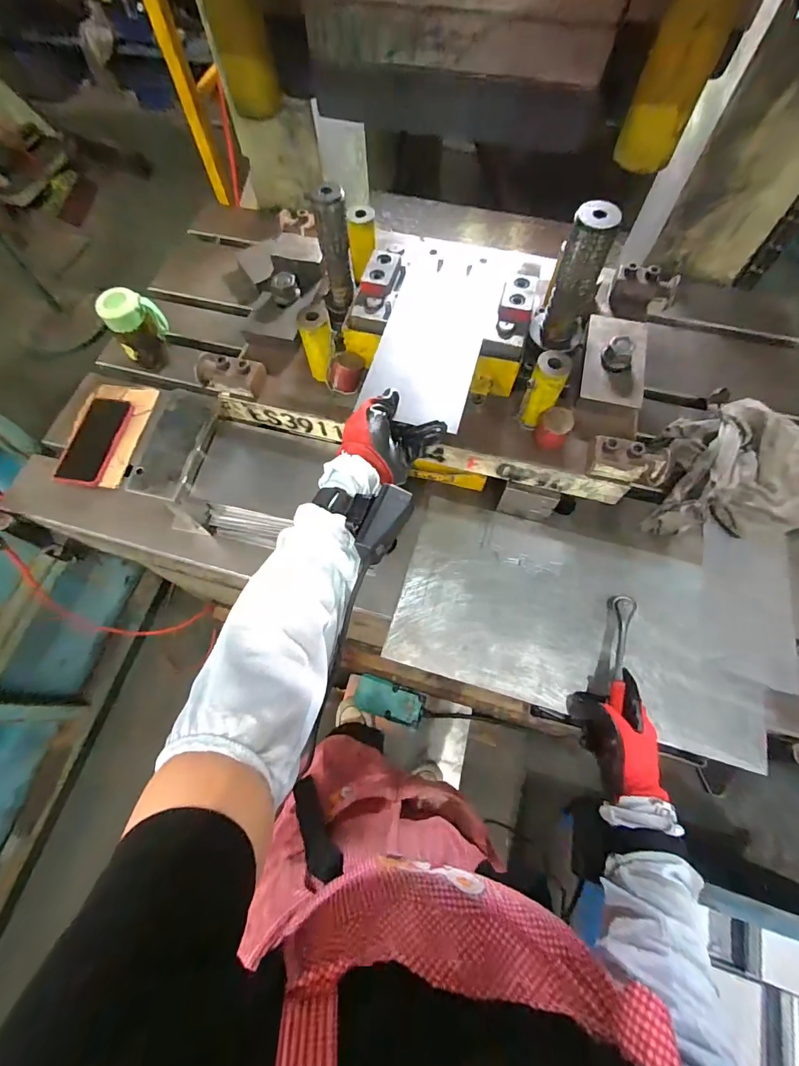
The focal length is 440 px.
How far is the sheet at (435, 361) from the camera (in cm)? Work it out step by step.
Endpoints: (453, 275), (404, 422)
Actual size ≈ 19.1 cm
Apparent size = √((453 - 404)² + (422 - 275)²) = 155 px
Depth = focal length · actual size / apparent size = 440 · 19.1 / 155 = 54.2 cm
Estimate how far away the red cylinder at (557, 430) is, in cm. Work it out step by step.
Endpoints: (554, 406), (554, 449)
Actual size ≈ 5.5 cm
Apparent size = 449 - 406 = 43 px
Depth = focal length · actual size / apparent size = 440 · 5.5 / 43 = 56.3 cm
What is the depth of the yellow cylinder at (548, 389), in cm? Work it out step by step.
Endpoints: (560, 351), (528, 429)
Actual size ≈ 10.5 cm
Apparent size = √((560 - 528)² + (429 - 351)²) = 84 px
Depth = focal length · actual size / apparent size = 440 · 10.5 / 84 = 55.0 cm
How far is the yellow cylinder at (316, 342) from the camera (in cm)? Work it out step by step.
Endpoints: (306, 308), (327, 382)
Actual size ≈ 10.2 cm
Apparent size = √((327 - 306)² + (382 - 308)²) = 77 px
Depth = focal length · actual size / apparent size = 440 · 10.2 / 77 = 58.3 cm
